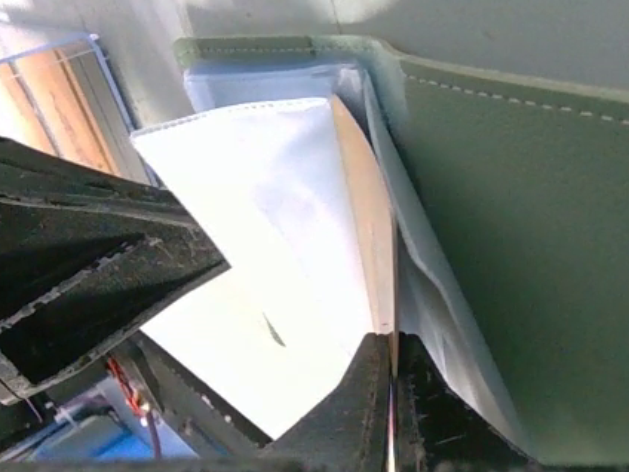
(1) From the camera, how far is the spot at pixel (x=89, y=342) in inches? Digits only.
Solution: 8
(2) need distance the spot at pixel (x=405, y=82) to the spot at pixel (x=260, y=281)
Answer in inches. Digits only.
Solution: 3
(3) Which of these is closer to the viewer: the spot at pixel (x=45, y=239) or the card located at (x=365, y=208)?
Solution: card located at (x=365, y=208)
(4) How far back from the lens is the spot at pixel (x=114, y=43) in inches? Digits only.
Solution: 9
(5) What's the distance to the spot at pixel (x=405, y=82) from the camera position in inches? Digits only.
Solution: 5
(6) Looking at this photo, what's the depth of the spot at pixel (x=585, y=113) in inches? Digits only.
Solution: 4
